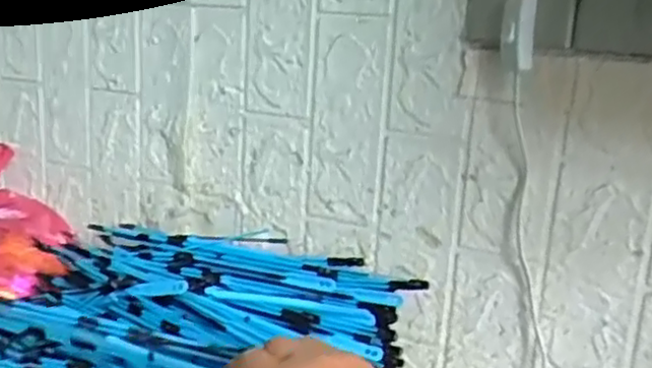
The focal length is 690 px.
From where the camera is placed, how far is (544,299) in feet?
1.970

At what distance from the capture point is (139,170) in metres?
0.784

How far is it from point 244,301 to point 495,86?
28.2 cm

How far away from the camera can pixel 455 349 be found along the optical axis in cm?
65.1

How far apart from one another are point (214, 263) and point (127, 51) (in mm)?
266

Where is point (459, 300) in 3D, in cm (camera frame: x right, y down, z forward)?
(12.2, 10.6, 64.0)

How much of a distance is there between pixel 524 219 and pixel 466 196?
0.175 feet

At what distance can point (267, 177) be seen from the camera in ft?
2.327

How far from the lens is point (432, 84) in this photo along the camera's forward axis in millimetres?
613

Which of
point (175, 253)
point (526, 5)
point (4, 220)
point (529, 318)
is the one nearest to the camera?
point (526, 5)

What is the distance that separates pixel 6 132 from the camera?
0.865 meters

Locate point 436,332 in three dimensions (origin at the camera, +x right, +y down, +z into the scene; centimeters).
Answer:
(10.4, 14.0, 65.8)

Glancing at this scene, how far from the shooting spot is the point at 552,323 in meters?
0.601

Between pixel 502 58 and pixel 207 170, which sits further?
pixel 207 170

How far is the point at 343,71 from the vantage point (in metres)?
0.649

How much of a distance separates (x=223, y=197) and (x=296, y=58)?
0.563 ft

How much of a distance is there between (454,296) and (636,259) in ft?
0.521

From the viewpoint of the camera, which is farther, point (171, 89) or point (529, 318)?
point (171, 89)

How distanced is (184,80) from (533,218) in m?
0.379

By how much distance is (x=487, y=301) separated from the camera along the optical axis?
0.626 m

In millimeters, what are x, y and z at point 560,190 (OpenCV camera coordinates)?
(193, 5, 579)

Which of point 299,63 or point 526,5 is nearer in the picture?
point 526,5

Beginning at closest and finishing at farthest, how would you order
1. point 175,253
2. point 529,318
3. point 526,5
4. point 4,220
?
point 526,5 < point 529,318 < point 175,253 < point 4,220
